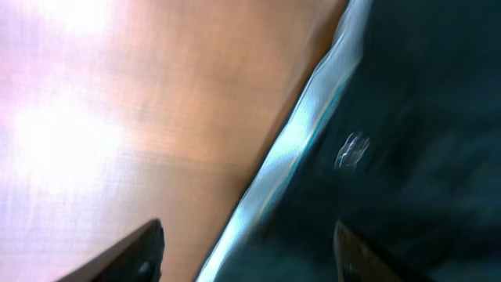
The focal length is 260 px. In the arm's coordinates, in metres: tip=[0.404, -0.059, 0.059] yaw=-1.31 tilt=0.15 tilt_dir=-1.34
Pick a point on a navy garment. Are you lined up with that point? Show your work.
Navy garment: pixel (416, 200)
Where the gripper would land: (232, 144)
Gap right in the image ≈ 0.147 m
Gap up in the image ≈ -0.059 m
Image right, in the arm's axes = (cos(yaw), sin(yaw)) = (cos(-1.31), sin(-1.31)) = (0.258, -0.966)
Image up, in the arm's axes = (-sin(yaw), cos(yaw)) = (0.966, 0.258)
Move = gap right × image right + gap up × image up = 0.147 × (0.258, -0.966) + (-0.059) × (0.966, 0.258) = (-0.019, -0.157) m
Goal = tip + move = (0.404, -0.059) + (-0.019, -0.157) = (0.385, -0.216) m
Distance to move = √((-0.019)² + (-0.157)²) = 0.158 m
Lined up (within 0.02 m)? 0.158 ≥ 0.02, so no
